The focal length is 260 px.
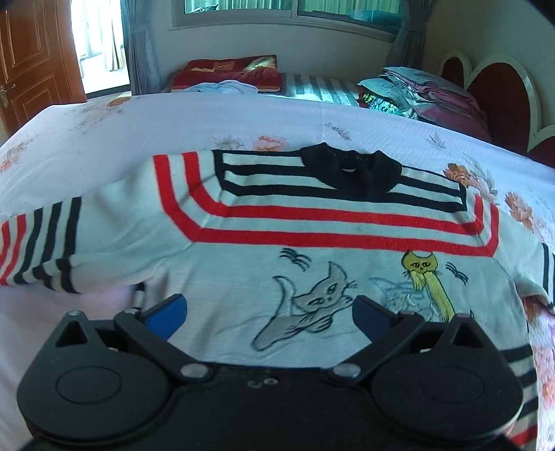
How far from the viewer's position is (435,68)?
4.493ft

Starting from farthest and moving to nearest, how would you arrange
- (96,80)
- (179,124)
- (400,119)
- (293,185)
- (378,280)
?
1. (96,80)
2. (400,119)
3. (179,124)
4. (293,185)
5. (378,280)

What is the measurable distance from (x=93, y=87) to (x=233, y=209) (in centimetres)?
366.8

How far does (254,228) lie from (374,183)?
0.605 ft

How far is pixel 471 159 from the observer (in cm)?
42.4

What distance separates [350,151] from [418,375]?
0.379 m

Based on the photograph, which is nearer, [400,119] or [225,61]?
[400,119]

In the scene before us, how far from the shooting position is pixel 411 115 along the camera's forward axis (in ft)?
2.837

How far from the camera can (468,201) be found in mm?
325

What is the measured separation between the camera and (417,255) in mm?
260

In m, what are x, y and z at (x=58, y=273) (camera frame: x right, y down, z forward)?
(-0.225, 0.042, 0.202)

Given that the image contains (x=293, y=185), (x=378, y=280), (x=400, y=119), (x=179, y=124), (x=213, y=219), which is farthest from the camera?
(x=400, y=119)

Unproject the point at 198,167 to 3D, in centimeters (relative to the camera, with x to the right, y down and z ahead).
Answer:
(-9.4, -8.6, 32.0)

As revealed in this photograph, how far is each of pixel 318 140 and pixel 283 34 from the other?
5.138ft

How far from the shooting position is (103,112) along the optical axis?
0.462m

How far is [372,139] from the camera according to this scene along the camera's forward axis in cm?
42.1

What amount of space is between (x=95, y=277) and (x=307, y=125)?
0.406 metres

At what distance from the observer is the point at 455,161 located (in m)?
0.410

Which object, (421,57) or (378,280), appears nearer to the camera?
(378,280)

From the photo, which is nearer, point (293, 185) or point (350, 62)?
point (293, 185)

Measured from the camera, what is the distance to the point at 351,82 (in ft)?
5.080

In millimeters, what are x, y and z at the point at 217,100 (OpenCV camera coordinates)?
(-114, -287, 493)

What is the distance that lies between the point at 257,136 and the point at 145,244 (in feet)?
0.828
